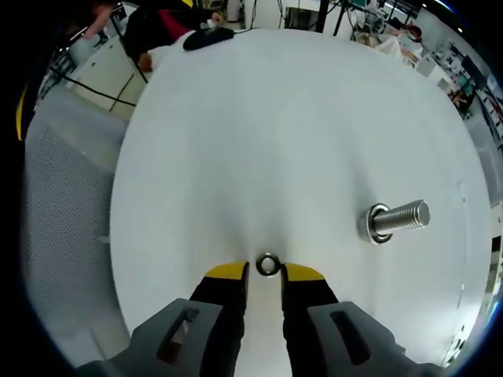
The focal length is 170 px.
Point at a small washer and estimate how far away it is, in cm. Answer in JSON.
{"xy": [269, 265], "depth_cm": 11.8}
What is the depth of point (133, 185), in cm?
13.8
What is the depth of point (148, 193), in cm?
13.5
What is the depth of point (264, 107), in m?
0.161
